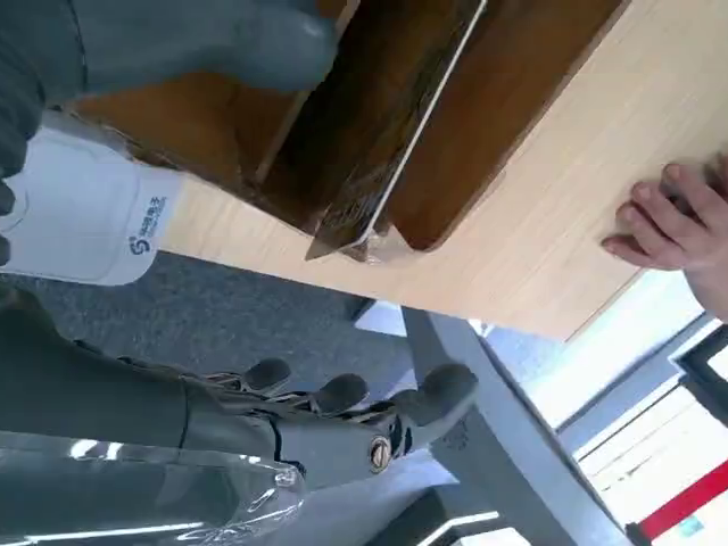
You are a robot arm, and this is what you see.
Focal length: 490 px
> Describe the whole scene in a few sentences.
Dark grey robotic hands are working at a light wood table, with a brown box-like object holding a thin upright divider on top of it. A person's hand rests on the table at the right, and a white rounded item with blue printing sits at the left. Beyond the table edge there is a grey floor, a grey leg-like support and a bright area with a red strip.
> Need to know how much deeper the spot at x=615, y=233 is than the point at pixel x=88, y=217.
roughly 0.25 m
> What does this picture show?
It shows dark grey robotic hands near a brown box-like object on a light wood table, with a person's hand resting on the table too.
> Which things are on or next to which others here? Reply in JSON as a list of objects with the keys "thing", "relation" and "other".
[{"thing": "brown box-like object", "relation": "on", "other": "light wood table"}, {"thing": "person's hand", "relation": "on", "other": "light wood table"}, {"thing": "white rounded item with blue printing", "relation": "next to", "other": "brown box-like object"}]
